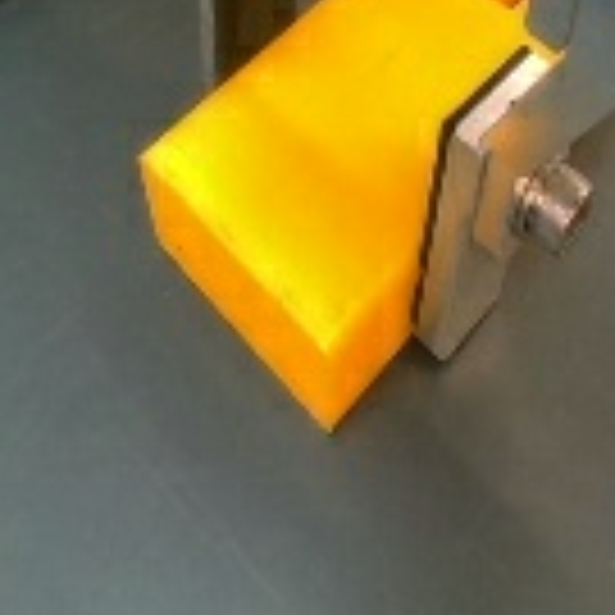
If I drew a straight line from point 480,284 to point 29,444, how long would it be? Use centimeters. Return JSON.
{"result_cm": 8.7}

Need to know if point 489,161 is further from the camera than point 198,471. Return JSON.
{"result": false}

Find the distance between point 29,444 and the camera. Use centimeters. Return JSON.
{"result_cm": 13.5}

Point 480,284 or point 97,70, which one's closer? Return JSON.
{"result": "point 480,284"}

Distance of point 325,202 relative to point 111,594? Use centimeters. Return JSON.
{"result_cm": 6.4}

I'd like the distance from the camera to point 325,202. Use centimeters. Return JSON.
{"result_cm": 13.1}

